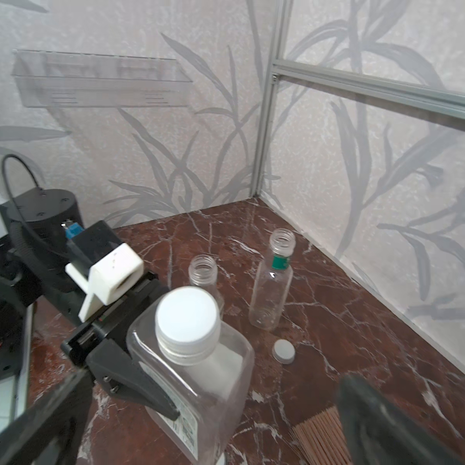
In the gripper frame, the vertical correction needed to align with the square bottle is 6.1 cm down.
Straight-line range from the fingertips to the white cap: 6.3 cm.
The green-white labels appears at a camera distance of 44.3 cm.
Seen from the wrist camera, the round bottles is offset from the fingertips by 10.7 cm to the right.
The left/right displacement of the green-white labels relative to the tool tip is 11.4 cm to the right.
